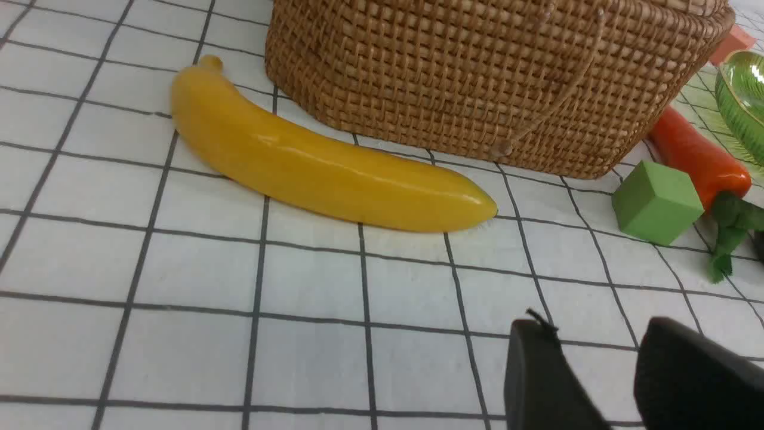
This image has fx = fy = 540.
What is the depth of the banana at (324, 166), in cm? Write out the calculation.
True size ≈ 15.8 cm
Edge pixels: (170, 92), (456, 230)
Size in pixels = √((456 − 170)² + (230 − 92)²) = 318 px
Depth = focal length × true size ÷ size in pixels = 540 × 15.8 ÷ 318 = 26.8 cm
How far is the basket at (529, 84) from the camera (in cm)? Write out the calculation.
True size ≈ 23.8 cm
Edge pixels: (280, 88), (679, 88)
Size in pixels = 679 − 280 = 399 px
Depth = focal length × true size ÷ size in pixels = 540 × 23.8 ÷ 399 = 32.2 cm
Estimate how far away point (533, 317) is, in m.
0.26
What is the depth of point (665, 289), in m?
0.31
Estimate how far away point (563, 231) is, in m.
0.32
